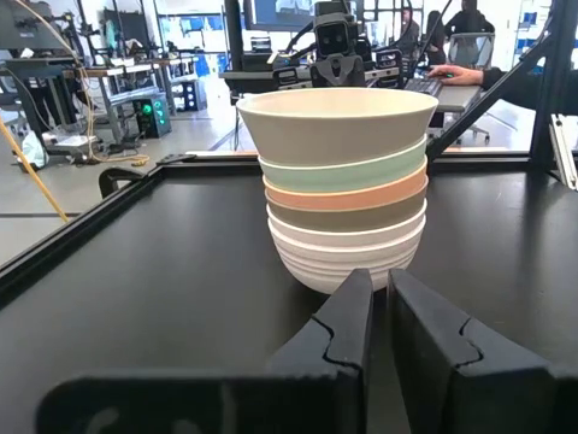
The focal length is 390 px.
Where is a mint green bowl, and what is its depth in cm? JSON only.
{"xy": [373, 172], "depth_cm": 30.2}
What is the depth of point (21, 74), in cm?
377.5
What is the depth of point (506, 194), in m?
0.631
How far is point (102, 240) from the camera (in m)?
0.513
